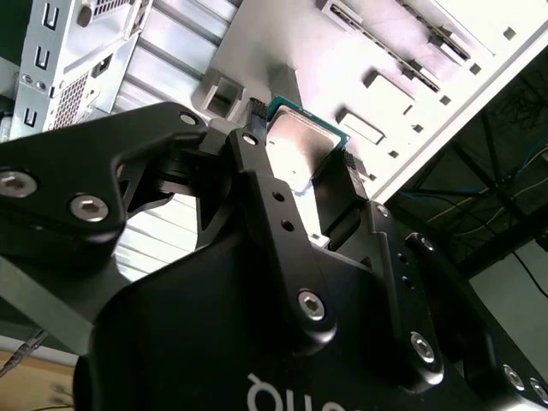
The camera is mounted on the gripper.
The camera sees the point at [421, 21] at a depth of 31.7 cm.
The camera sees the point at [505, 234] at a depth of 161.5 cm.
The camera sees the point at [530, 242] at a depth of 121.2 cm.
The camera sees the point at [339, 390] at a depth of 6.5 cm.
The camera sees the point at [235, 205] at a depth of 9.8 cm.
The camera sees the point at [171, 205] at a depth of 45.0 cm.
